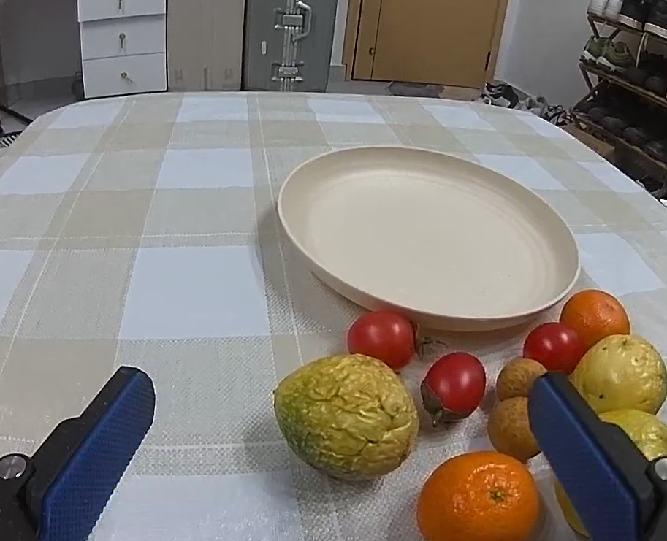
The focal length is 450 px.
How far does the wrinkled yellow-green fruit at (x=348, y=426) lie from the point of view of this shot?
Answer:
Roughly 145 millimeters from the viewpoint.
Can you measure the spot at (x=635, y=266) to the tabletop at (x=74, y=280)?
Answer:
Somewhere around 415 millimeters.
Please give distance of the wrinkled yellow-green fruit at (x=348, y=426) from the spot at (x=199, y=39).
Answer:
About 1774 millimeters.
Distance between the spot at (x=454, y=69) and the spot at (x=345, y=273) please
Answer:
My estimate is 2527 millimeters.
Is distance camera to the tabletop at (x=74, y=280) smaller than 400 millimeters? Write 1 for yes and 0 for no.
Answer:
1
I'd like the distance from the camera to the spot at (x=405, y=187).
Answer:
It's about 363 millimeters away.
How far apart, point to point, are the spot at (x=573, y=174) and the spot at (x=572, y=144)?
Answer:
~121 millimeters
